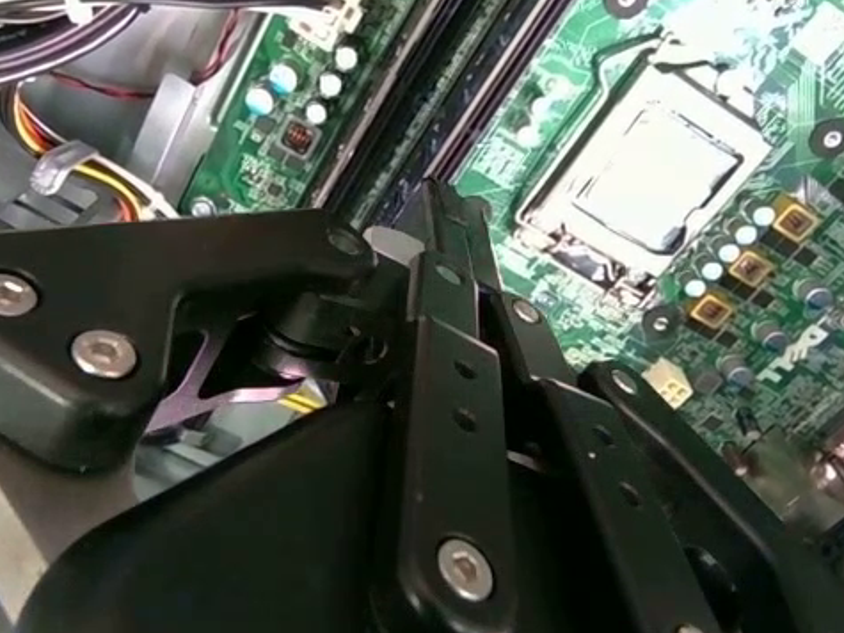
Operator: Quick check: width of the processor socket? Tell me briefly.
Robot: 6.5 cm
